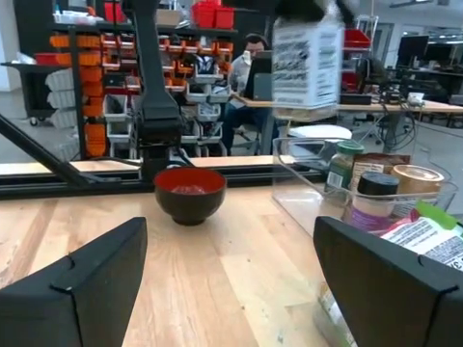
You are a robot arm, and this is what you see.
1. Pushing the packet at [372, 162] from its right side in the image, would it travel toward the edge or the middle of the photo?
The middle
2. Would the centre of the photo get closer to the lid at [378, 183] if the lid were nudged slightly leftward?
Yes
3. If the centre marker had to be moved to sit on the packet at [372, 162], should the marker go left or right?
Right
4. Which side should I shove the lid from, left or right, so it slides out of the frame across the more distant side edge?
Right
